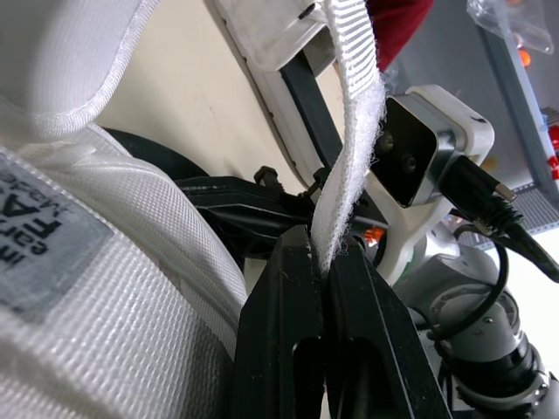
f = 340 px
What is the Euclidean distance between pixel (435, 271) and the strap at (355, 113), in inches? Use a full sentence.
From pixel (435, 271) to the strap at (355, 113) it is 7.2 inches.
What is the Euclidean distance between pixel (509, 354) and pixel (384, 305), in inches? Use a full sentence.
From pixel (509, 354) to pixel (384, 305) it is 9.0 inches.
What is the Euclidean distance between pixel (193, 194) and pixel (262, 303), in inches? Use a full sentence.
From pixel (193, 194) to pixel (262, 303) it is 2.9 inches.
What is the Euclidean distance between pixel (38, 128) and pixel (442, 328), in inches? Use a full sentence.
From pixel (38, 128) to pixel (442, 328) it is 9.8 inches.
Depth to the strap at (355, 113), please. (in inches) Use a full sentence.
Seen from the camera, the strap at (355, 113) lies at a depth of 2.4 inches.
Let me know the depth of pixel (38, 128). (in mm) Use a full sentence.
The z-distance from the camera to pixel (38, 128) is 69 millimetres.
